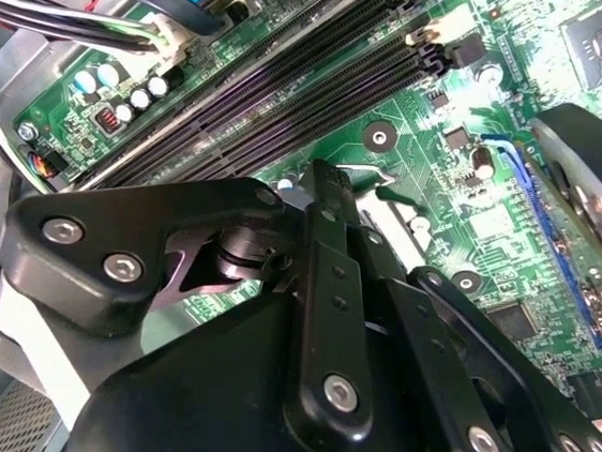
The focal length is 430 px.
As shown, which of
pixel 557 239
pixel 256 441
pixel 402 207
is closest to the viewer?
pixel 256 441

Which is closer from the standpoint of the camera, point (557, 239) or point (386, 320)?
point (386, 320)

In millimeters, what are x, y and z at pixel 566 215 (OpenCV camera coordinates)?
(63, -2, 101)

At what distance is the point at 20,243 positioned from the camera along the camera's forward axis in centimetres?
6.9

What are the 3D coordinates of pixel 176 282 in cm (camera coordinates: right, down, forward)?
(-3.2, 1.4, 10.9)

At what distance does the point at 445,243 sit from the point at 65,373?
0.14m

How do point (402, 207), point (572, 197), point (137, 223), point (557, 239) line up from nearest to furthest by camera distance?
point (137, 223), point (572, 197), point (557, 239), point (402, 207)

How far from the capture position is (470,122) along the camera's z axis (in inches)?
5.55

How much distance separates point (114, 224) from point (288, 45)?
3.02 inches

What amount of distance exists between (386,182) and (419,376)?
92 millimetres

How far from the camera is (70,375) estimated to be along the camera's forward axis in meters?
0.07

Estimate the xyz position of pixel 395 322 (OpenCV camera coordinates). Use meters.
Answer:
(0.020, 0.021, 0.091)

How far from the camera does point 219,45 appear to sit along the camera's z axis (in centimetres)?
13.9

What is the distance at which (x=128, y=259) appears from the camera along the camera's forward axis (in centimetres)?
7.7

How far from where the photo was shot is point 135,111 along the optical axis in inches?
5.72

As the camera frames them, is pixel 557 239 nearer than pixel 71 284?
No

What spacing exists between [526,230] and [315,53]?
0.10m

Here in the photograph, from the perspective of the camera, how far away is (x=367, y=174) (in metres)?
0.16

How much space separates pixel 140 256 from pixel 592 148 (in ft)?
0.31

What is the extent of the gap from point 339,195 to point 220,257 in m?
0.04

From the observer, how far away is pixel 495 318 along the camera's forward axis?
0.608ft

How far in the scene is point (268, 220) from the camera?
11.4cm

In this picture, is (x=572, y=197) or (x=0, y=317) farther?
(x=572, y=197)
